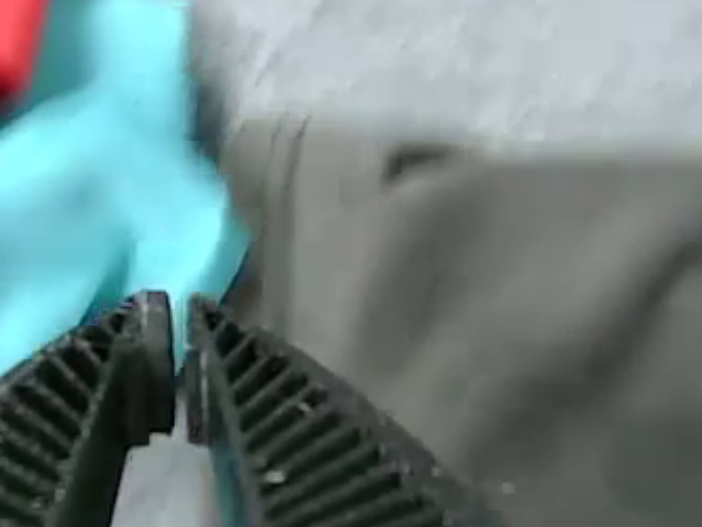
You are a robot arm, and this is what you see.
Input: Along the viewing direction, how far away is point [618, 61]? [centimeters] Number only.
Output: 28.2
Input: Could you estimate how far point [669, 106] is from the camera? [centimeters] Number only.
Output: 27.6
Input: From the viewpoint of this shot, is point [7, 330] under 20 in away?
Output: yep
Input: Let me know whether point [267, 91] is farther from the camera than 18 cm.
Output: yep
